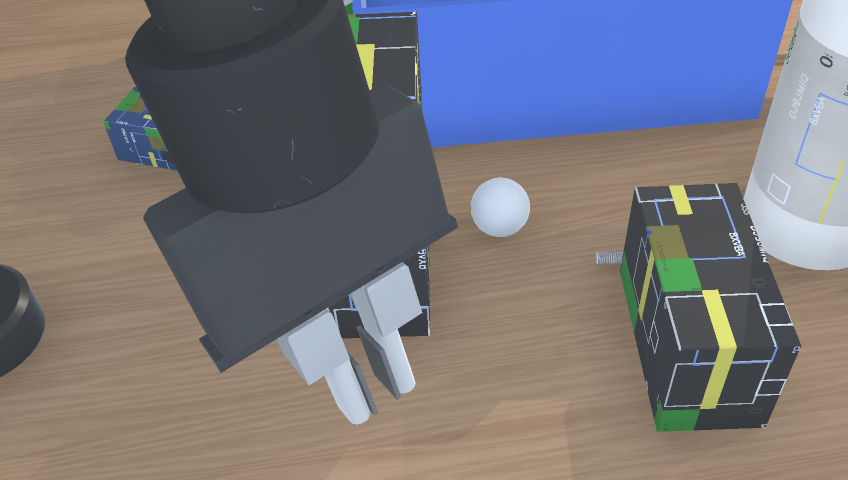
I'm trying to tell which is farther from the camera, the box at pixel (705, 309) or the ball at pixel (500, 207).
ball
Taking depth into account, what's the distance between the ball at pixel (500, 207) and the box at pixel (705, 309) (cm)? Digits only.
16.3
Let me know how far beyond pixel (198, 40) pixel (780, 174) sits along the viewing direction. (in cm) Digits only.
27.6
